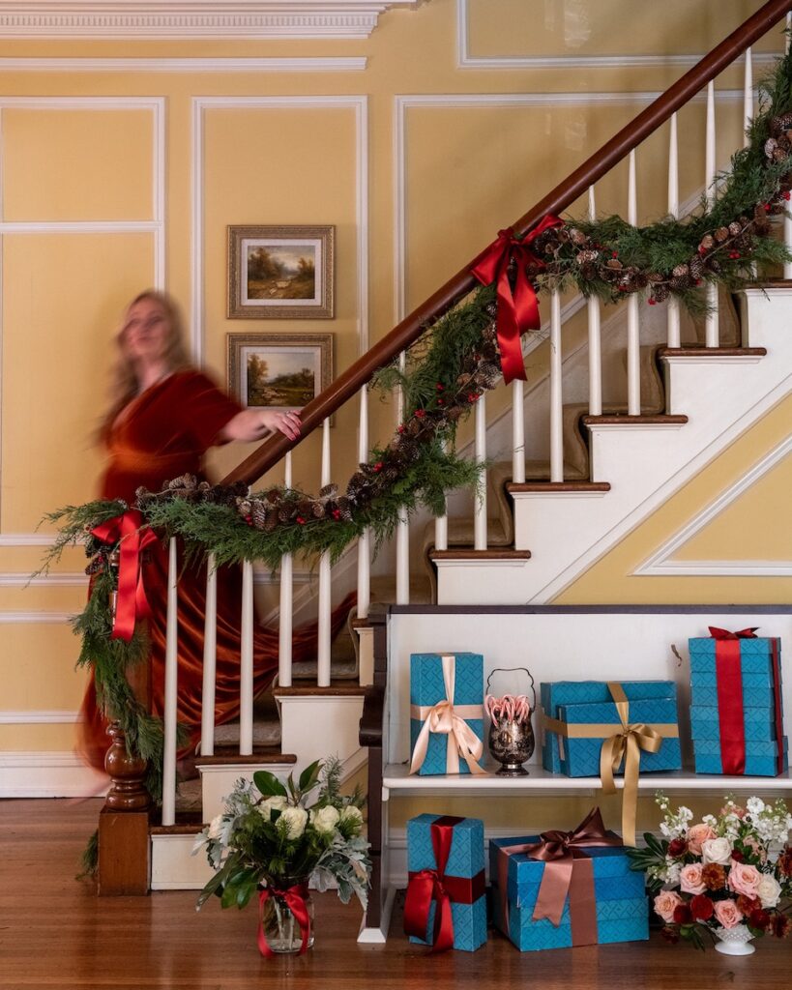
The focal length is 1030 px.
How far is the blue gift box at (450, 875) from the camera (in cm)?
261.9
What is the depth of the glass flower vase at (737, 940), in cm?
251.6
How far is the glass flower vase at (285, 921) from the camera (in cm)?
254.9
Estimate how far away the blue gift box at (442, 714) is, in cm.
283.4
